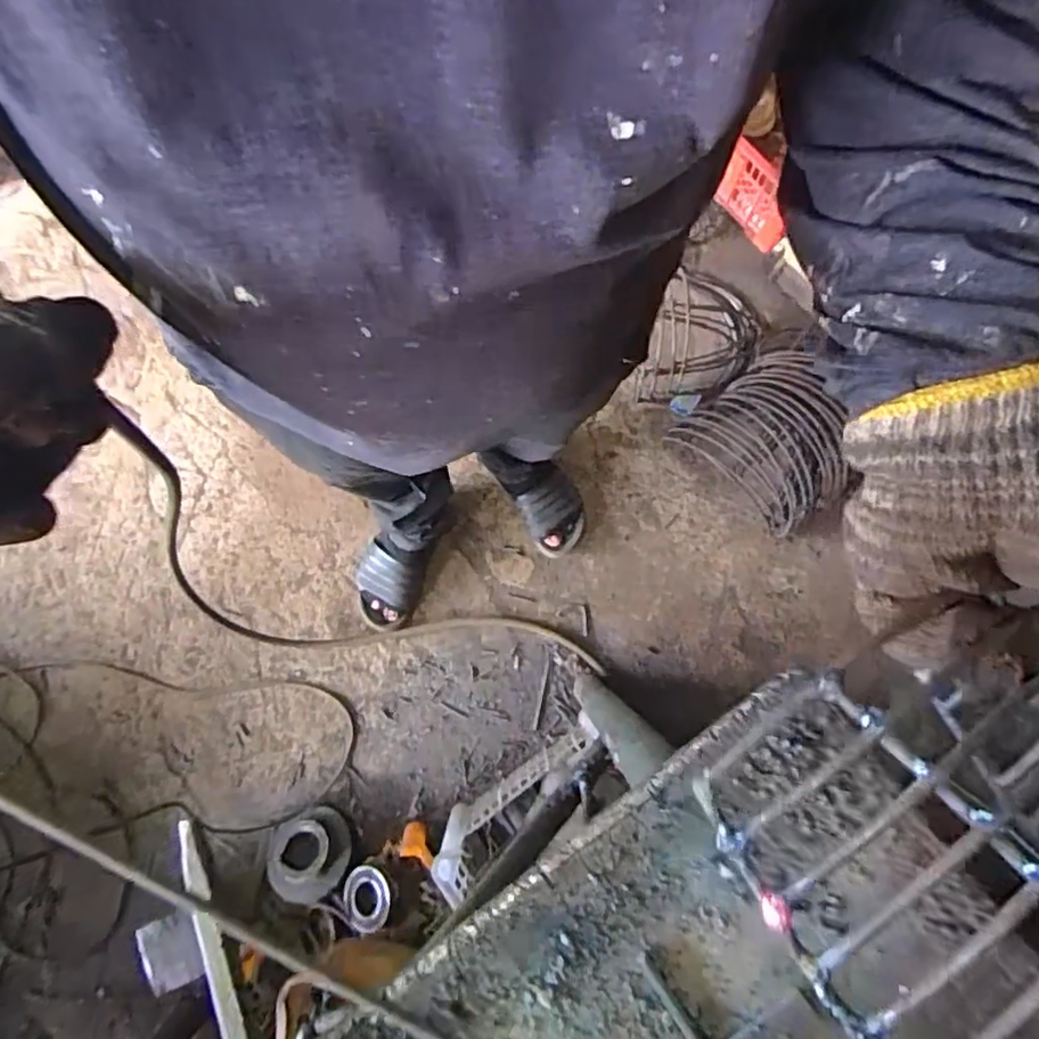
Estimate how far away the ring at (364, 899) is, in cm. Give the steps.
Opposite edges: (367, 863), (367, 934)
True span ~ 11.0 cm
Apparent span = 934 - 863 = 71 px
Focal length ~ 690 px
Depth = focal length * true span / apparent span = 690 * 11.0 / 71 = 106.9 cm
